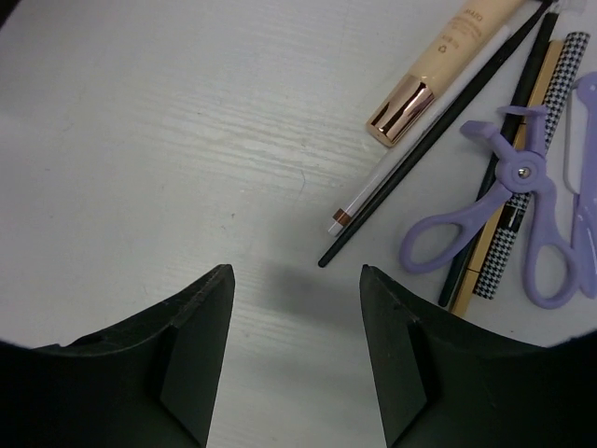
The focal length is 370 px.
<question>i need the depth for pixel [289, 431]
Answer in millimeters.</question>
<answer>199 mm</answer>
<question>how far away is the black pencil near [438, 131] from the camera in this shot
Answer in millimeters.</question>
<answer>176 mm</answer>
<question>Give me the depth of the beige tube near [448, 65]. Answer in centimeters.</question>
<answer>16.3 cm</answer>
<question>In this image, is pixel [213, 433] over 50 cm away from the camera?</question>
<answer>No</answer>
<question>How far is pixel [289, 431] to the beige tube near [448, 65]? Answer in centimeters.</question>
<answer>20.1 cm</answer>
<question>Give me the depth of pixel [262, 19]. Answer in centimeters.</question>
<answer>18.5 cm</answer>
